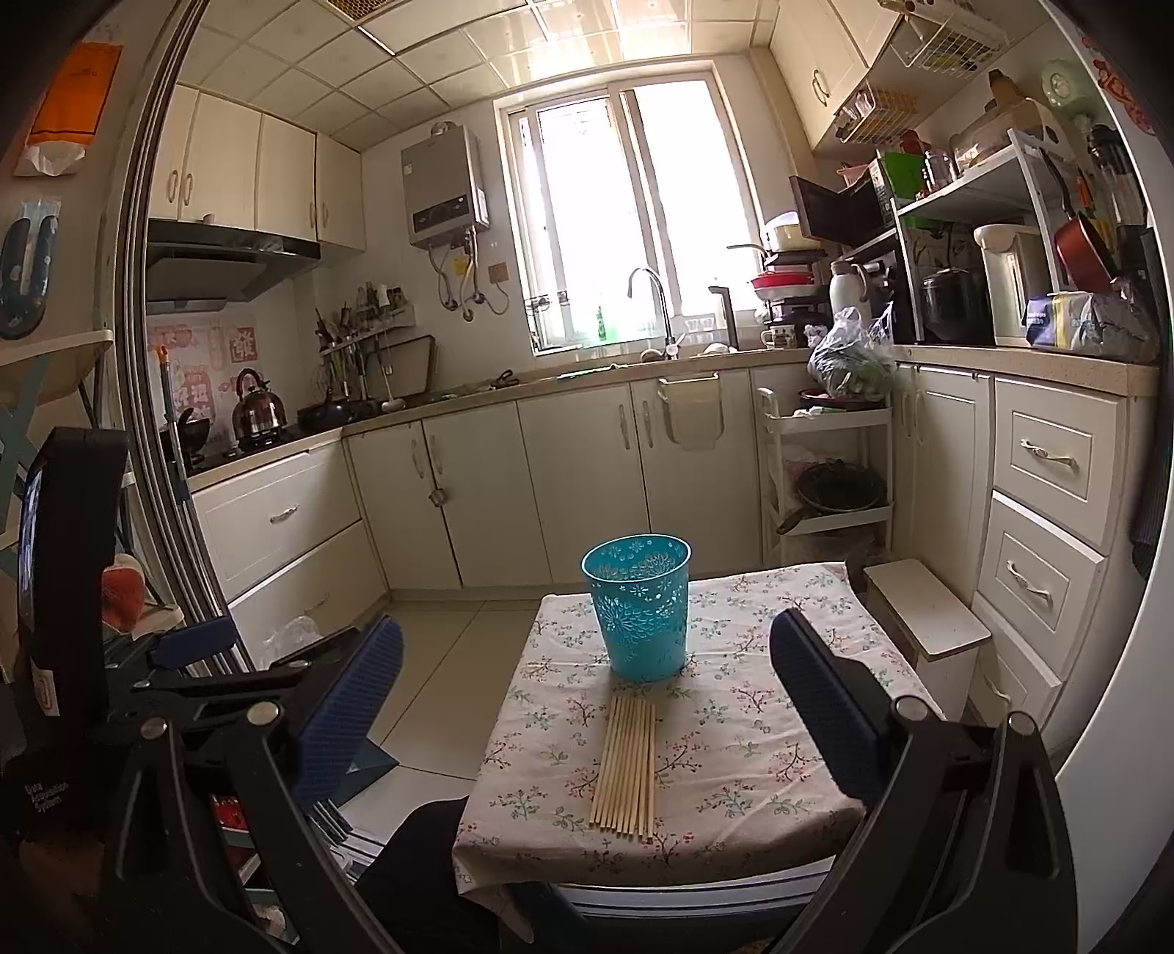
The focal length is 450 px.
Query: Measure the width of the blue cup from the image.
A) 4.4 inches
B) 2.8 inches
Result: A)
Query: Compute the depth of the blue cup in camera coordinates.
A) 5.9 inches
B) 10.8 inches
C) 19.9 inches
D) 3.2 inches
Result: C)
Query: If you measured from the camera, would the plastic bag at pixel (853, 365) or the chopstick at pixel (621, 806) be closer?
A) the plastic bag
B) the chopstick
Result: B)
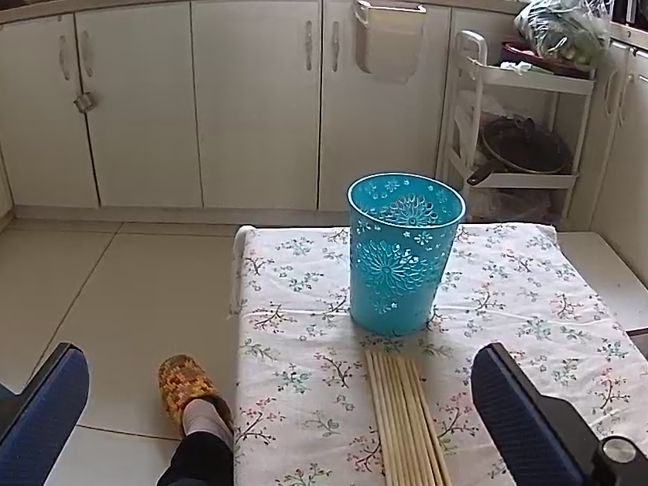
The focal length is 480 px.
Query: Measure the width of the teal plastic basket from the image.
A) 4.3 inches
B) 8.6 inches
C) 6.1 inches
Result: A)
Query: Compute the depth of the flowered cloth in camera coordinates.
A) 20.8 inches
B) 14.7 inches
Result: B)
